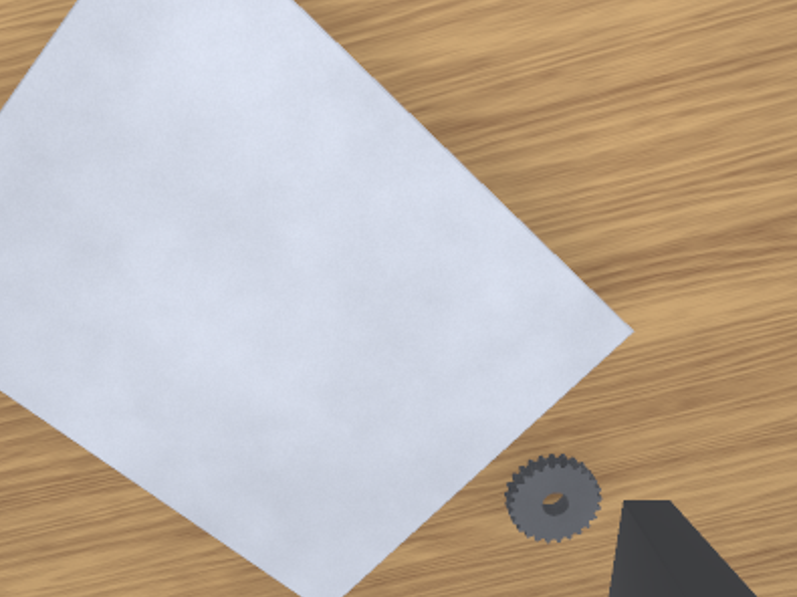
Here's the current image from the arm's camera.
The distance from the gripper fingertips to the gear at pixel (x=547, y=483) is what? 18.2 centimetres.
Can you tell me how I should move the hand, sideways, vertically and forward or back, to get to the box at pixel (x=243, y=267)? Left 2.8 centimetres, up 1.4 centimetres, forward 12.1 centimetres.
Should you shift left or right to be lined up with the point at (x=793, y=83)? Right.
